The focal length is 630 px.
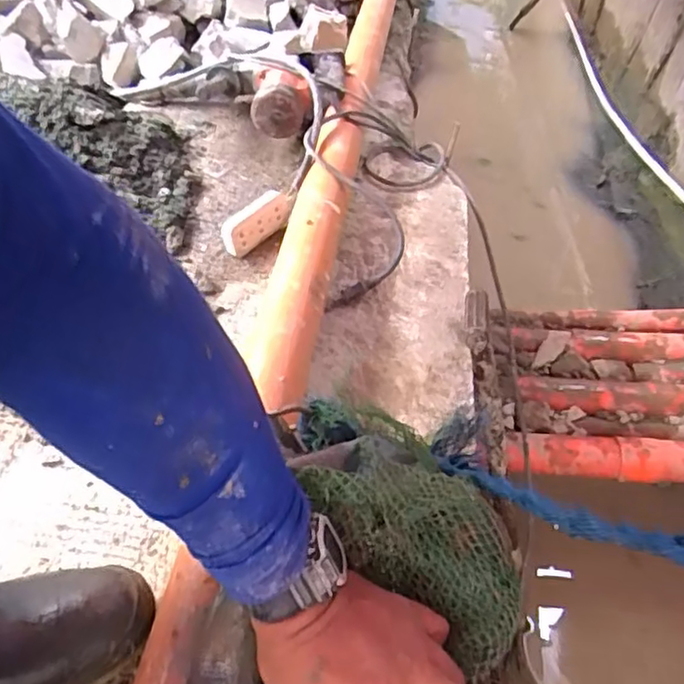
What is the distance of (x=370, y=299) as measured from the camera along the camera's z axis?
91.6cm

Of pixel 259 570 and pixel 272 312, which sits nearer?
pixel 259 570

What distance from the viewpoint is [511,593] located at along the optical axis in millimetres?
447

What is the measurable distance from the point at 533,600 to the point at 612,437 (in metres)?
0.598

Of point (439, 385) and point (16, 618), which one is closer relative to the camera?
point (16, 618)

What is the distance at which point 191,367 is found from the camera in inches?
12.16

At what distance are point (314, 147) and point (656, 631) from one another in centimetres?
117.9

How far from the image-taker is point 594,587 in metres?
1.397

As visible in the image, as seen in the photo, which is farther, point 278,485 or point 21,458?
point 21,458

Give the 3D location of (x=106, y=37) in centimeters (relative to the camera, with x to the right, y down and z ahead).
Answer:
(-49.1, -63.5, 130.3)

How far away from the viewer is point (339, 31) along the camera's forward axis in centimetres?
134.0

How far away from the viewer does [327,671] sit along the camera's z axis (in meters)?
0.379

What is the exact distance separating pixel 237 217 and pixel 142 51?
24.55 inches

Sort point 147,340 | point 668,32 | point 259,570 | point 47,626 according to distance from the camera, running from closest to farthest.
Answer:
point 147,340 < point 259,570 < point 47,626 < point 668,32

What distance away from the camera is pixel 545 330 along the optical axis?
1.305 metres

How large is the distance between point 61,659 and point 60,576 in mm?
72

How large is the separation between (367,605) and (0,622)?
1.084 ft

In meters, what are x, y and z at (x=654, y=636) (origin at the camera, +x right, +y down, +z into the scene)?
(0.642, 0.603, 1.290)

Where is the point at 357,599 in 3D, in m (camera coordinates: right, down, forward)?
(0.010, 0.167, 0.414)

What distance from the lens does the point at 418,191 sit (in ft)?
3.646

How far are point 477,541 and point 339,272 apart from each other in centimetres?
57.1

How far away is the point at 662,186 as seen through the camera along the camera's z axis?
191.0 centimetres

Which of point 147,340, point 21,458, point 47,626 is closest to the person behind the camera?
point 147,340
